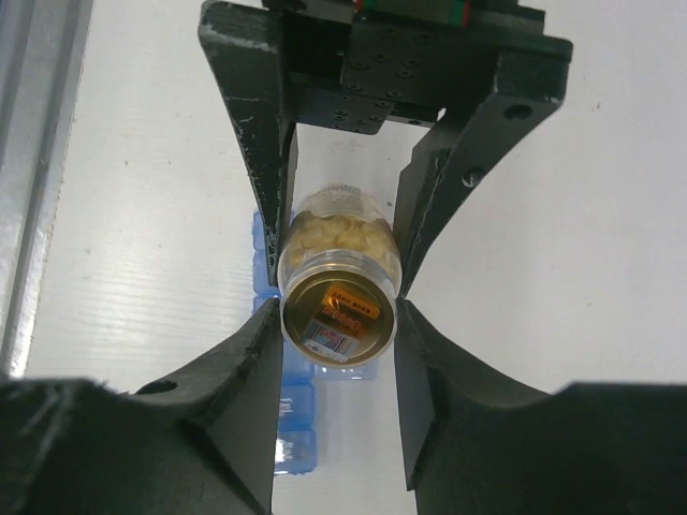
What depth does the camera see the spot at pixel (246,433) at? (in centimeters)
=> 8
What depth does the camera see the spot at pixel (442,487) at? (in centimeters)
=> 7
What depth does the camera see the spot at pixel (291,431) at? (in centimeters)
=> 27
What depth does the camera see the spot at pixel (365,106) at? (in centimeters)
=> 17
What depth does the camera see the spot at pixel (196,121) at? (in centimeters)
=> 30
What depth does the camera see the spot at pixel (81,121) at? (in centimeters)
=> 29
